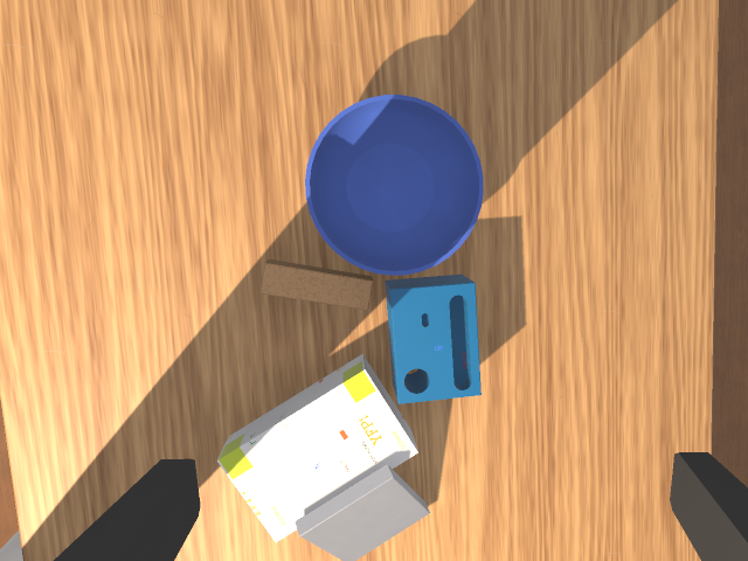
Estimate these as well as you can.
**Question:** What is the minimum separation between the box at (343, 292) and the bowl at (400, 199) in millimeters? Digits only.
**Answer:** 11

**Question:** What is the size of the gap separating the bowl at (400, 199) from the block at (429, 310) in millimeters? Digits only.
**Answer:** 9

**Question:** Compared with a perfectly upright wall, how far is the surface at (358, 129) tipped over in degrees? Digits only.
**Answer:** 34

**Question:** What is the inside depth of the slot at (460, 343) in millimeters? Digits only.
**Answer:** 14

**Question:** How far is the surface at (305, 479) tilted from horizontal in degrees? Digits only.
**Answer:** 0

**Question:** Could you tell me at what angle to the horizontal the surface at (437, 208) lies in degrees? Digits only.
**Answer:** 40

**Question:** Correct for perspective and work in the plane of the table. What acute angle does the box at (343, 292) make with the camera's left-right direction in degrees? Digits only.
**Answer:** 10

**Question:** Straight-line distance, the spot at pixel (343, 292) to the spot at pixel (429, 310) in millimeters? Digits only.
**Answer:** 63

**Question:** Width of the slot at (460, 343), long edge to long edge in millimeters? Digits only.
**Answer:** 13

